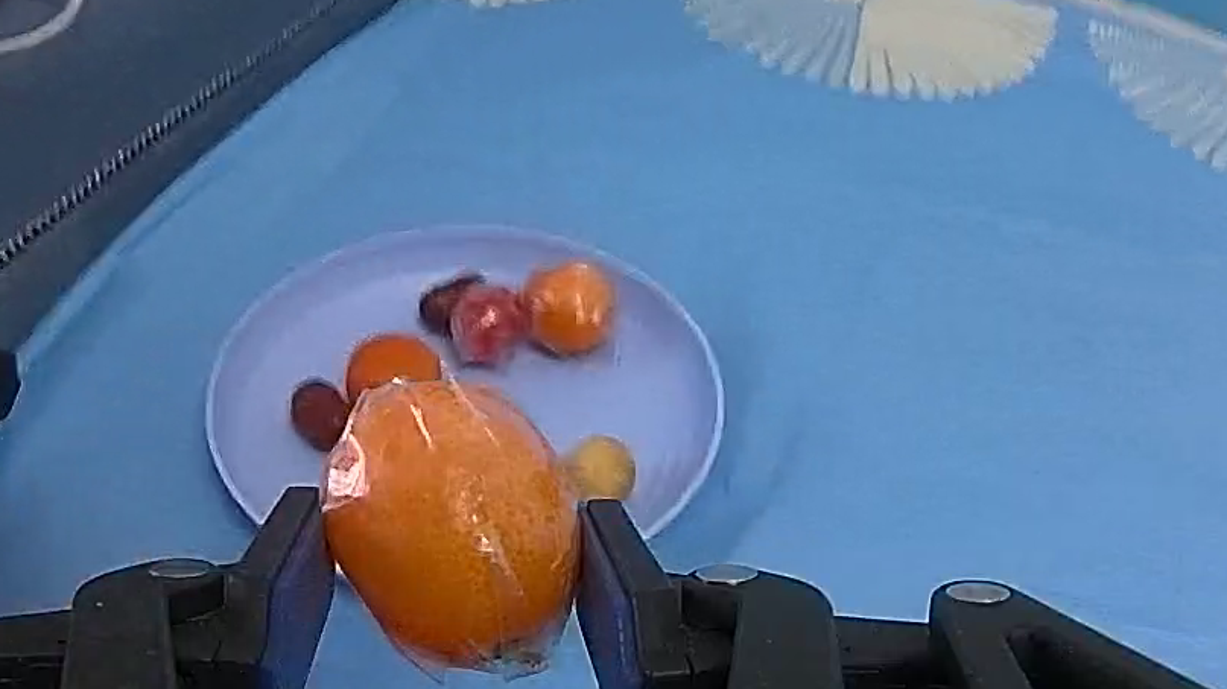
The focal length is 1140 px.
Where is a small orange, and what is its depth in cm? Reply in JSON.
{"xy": [570, 301], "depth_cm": 46.2}
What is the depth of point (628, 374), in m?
0.463
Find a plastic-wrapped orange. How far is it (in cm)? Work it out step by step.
Pixel: (444, 495)
Opposite edges: (324, 509), (577, 537)
Apparent span = sqrt((577 - 324)^2 + (537 - 509)^2) = 255 px
Actual span ≈ 2.9 cm
Depth = focal length * actual span / apparent span = 1140 * 2.9 / 255 = 13.0 cm
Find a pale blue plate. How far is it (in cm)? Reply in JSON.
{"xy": [646, 391], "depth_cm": 45.3}
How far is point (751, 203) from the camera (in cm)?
56.4
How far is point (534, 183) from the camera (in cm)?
58.3
